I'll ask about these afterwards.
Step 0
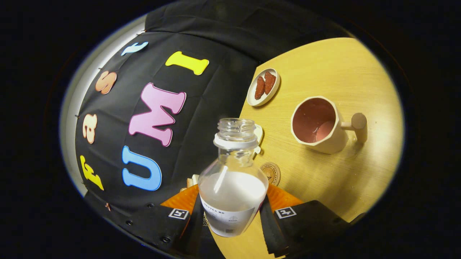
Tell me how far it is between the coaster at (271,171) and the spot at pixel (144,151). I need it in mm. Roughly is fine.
657
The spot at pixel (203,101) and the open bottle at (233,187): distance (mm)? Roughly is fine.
637
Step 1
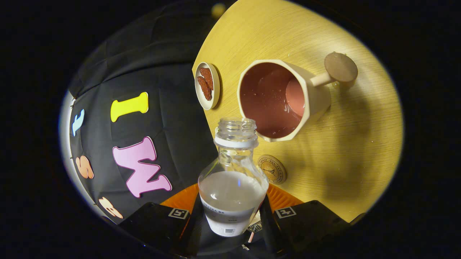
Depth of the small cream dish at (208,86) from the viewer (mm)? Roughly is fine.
411
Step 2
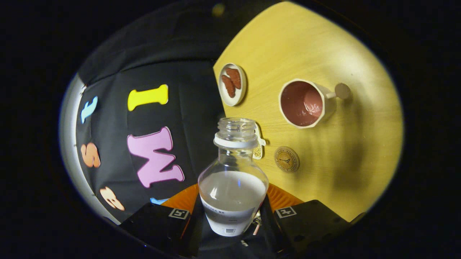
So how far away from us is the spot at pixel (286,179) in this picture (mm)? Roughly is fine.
372
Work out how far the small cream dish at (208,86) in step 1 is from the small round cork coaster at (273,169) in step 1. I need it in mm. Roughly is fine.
393
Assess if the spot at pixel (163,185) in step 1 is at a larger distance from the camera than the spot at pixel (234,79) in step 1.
yes
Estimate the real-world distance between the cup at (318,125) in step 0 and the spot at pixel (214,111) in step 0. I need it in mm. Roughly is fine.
559
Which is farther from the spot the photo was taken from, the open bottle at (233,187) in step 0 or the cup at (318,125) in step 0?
cup
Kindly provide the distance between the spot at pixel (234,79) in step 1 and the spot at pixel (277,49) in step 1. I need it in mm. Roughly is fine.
166
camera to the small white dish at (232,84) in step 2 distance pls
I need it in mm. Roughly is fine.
481
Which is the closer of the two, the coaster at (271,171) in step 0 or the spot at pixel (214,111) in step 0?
coaster at (271,171) in step 0
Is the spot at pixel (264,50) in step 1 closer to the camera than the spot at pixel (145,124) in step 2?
yes
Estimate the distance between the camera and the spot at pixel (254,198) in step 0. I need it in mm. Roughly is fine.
80
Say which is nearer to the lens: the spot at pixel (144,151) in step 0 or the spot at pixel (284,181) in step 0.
spot at pixel (284,181) in step 0
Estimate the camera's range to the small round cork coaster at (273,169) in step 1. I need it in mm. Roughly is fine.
277
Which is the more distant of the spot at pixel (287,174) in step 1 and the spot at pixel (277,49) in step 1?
spot at pixel (287,174) in step 1
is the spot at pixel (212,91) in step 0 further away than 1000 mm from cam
no
